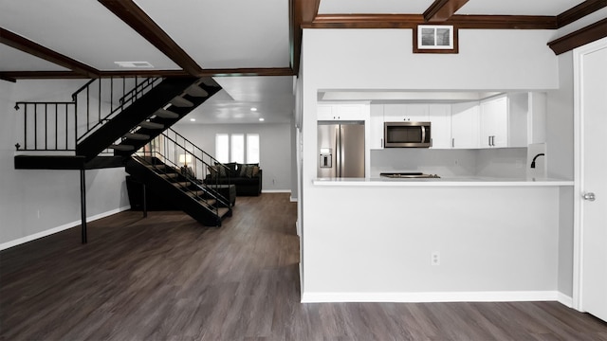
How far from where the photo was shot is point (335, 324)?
257 cm

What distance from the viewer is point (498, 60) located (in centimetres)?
292

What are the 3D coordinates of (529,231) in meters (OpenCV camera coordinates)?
(1.95, 0.53, 2.96)

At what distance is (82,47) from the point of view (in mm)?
3664

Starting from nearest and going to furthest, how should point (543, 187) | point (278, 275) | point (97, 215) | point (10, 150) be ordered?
1. point (543, 187)
2. point (278, 275)
3. point (10, 150)
4. point (97, 215)

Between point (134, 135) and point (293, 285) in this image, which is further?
point (134, 135)

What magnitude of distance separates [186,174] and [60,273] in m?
4.18

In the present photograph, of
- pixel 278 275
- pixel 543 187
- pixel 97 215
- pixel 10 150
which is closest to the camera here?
pixel 543 187

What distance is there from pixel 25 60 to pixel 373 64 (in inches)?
163

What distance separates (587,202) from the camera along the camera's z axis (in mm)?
2705

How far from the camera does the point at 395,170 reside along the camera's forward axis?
5.70 meters

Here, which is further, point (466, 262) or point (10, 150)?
point (10, 150)

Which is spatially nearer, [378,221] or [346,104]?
[378,221]

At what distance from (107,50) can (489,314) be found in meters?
4.46

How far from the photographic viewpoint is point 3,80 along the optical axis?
4750mm

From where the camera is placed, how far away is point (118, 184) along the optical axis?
7.83 meters

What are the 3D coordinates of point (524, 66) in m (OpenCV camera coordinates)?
(1.89, -0.88, 2.93)

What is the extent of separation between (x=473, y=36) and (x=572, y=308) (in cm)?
238

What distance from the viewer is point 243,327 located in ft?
8.38

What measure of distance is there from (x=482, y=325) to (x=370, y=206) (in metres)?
1.19

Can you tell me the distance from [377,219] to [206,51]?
8.47ft

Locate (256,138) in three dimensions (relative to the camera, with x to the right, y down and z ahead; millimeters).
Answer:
(-1662, -1125, 12180)

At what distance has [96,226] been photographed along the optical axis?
622cm
